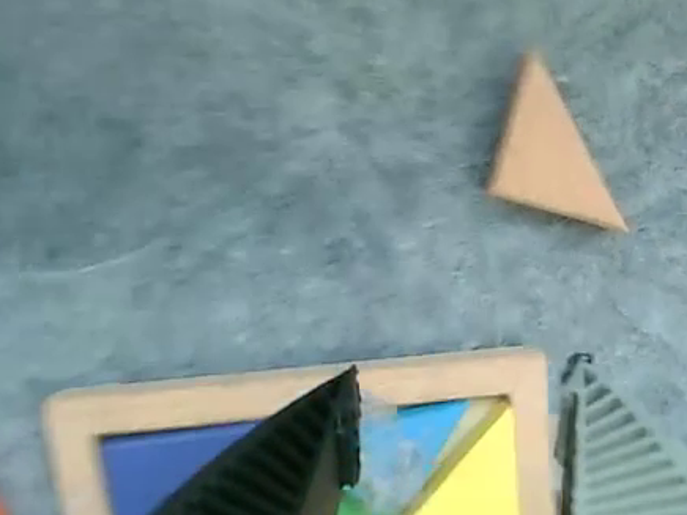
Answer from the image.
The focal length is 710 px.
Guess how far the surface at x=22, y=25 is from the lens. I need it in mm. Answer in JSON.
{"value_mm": 171}
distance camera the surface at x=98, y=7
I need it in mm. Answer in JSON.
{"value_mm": 169}
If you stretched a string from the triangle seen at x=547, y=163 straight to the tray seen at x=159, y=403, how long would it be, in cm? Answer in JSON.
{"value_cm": 10.8}
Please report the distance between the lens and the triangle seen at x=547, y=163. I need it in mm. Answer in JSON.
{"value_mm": 162}
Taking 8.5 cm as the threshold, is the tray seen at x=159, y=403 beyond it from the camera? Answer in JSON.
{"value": true}
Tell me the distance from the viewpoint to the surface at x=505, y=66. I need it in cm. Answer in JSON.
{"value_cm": 16.8}
